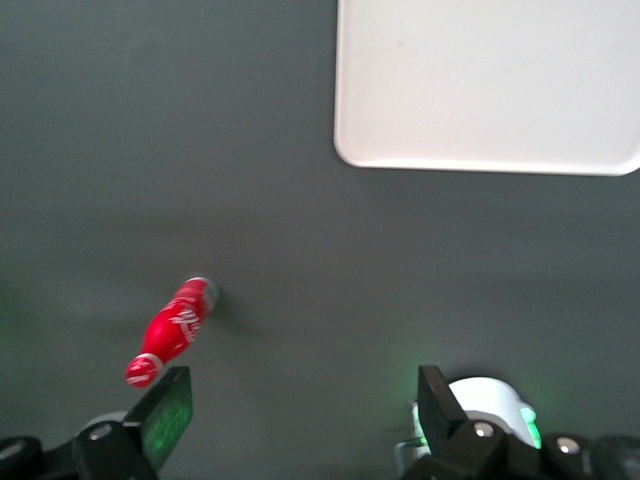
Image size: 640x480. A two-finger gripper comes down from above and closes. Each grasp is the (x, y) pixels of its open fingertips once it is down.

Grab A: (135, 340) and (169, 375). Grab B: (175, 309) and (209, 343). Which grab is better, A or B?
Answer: A

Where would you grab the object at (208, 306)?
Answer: [[141, 334], [167, 382]]

